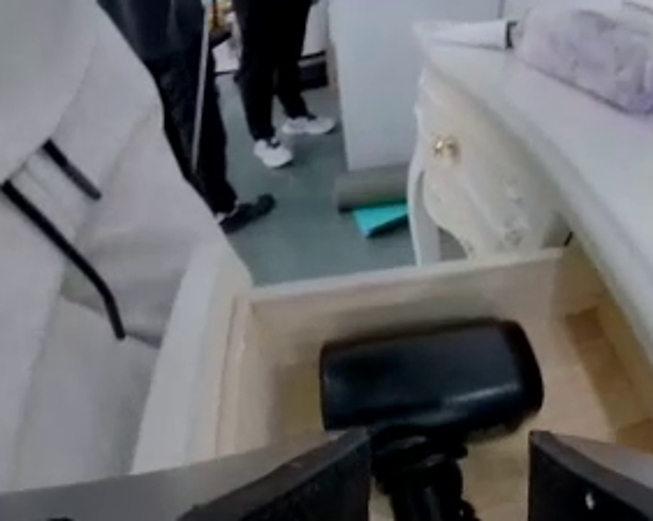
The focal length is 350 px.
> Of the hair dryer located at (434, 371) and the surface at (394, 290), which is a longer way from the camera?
That would be the surface at (394, 290).
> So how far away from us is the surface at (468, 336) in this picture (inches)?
7.1 in or so.
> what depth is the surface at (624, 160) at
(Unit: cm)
That's 15.4 cm.
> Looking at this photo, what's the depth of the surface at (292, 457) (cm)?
Depth: 9.1 cm.
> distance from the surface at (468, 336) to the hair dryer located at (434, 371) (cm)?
Roughly 3.0 cm in a straight line.
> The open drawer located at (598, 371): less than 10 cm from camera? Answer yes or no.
No.
